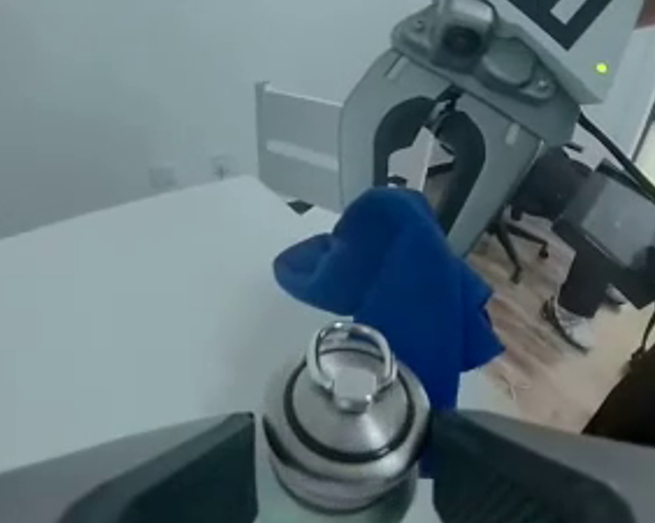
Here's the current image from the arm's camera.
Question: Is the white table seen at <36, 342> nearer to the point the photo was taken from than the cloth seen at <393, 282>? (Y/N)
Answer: N

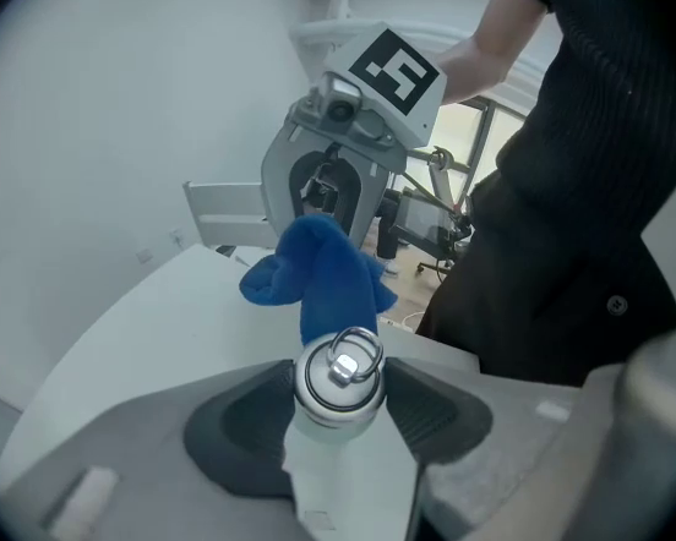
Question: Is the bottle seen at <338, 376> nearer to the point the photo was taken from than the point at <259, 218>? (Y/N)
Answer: Y

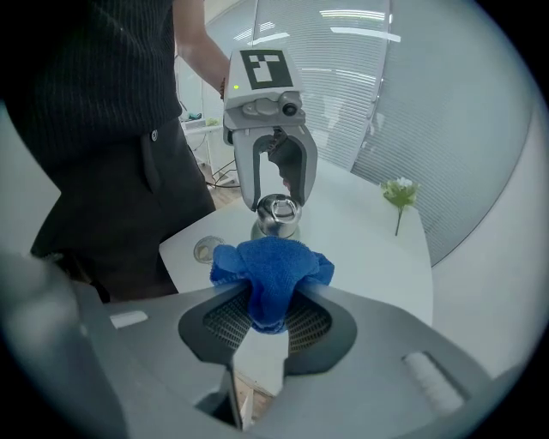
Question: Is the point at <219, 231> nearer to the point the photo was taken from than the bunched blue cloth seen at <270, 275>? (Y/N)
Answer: N

